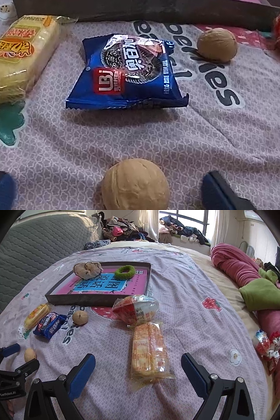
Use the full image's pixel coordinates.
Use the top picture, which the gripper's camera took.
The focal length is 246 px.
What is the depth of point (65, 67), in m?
0.181
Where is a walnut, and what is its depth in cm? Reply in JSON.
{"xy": [135, 192], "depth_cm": 10.5}
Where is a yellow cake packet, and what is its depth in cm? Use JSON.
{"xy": [18, 55], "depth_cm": 15.3}
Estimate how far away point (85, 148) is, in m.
0.136
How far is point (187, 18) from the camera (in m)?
0.227
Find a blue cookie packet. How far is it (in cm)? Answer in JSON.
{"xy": [127, 71], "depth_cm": 15.1}
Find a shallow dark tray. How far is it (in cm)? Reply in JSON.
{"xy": [145, 3], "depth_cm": 21.6}
